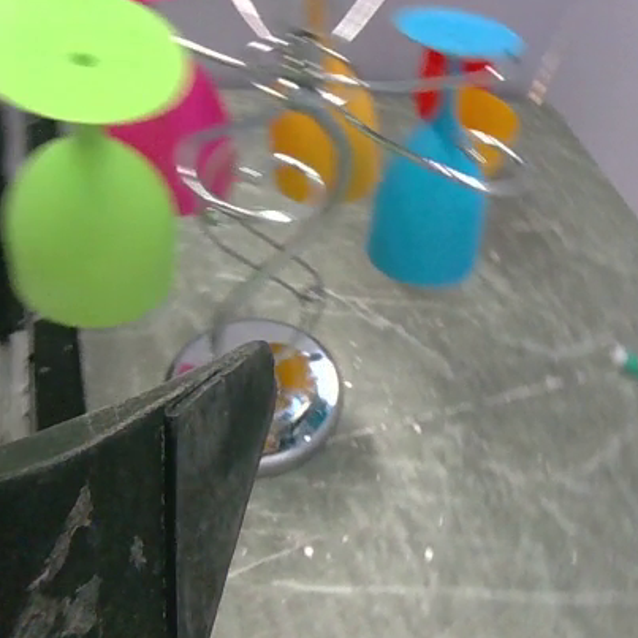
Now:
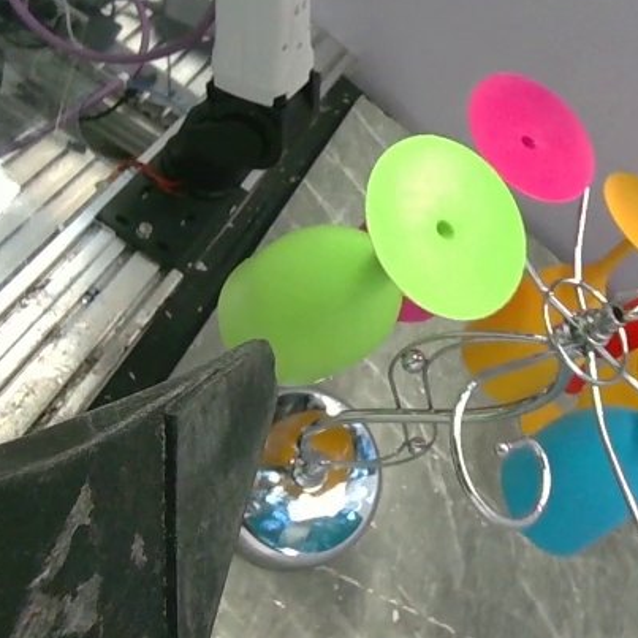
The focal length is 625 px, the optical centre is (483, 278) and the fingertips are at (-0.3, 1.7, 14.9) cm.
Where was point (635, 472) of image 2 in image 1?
[460, 162]
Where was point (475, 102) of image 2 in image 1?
out of view
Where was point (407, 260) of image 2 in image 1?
[70, 100]
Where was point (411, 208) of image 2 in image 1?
[36, 60]
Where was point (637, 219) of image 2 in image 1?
out of view
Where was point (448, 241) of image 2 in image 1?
[97, 66]
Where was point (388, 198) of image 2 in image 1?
[8, 64]
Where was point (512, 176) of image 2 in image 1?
out of view
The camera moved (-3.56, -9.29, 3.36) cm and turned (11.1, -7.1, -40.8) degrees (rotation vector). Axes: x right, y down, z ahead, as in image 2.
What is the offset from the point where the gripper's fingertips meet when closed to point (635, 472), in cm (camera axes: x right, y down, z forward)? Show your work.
Same point in image 1: (460, 162)
Lens distortion: small
Corrected for the turn = (460, 162) rotated by (-11.1, 7.1, 40.8) degrees = (571, 314)
Disparity in y = 314 - 472 = -158 px
Pixels from centre = 314 - 278 = 36 px
Depth = (focal length * move down - pixels from centre * move ahead) / disparity = (625 * (-9.29) - 36 * 3.36) / (-158) = (-5806.25 - 120.96) / (-158) = -5927.21 / (-158) = 37.5 cm
Right of the camera = (x - centre x) * depth / focal length = (635 - 483) * 37.5 / 625 = 9.1 cm
Down from the camera = (y - centre y) * depth / focal length = (472 - 278) * 37.5 / 625 = 11.6 cm
Offset = (right, down, depth) - fingertips = (9.1, 11.6, 37.5) - (-0.3, 1.7, 14.9) = (9.4, 9.9, 22.6) cm
If I closed now, would that point be between the fingertips? no
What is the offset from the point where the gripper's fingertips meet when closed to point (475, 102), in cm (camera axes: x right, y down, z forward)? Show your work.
Same point in image 1: out of view, so can't triangulate
Depth ≈ 30.6 cm
Right of the camera = (x - centre x) * depth / focal length = (475 - 483) * 30.6 / 625 = -0.4 cm
Down from the camera = (y - centre y) * depth / focal length = (102 - 278) * 30.6 / 625 = -8.6 cm
Offset = (right, down, depth) - fingertips = (-0.4, -8.6, 30.6) - (-0.3, 1.7, 14.9) = (-0.1, -10.3, 15.7) cm
If I closed now, would that point be between the fingertips? no
